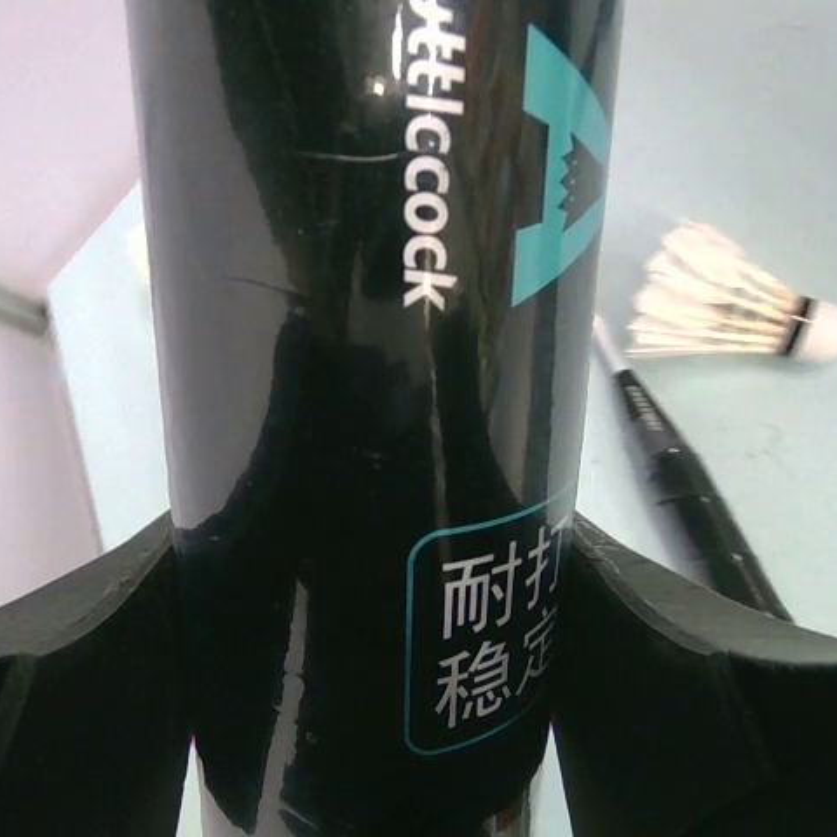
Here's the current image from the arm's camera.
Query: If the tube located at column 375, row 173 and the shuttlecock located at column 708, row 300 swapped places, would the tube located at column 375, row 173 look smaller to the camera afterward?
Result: yes
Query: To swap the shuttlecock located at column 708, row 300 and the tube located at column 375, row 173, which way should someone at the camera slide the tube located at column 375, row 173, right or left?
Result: right
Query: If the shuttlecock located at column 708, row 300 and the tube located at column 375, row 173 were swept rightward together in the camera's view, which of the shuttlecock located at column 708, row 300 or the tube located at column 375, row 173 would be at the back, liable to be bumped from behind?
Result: the tube
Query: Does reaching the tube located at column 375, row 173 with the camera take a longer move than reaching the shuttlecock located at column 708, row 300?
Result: no
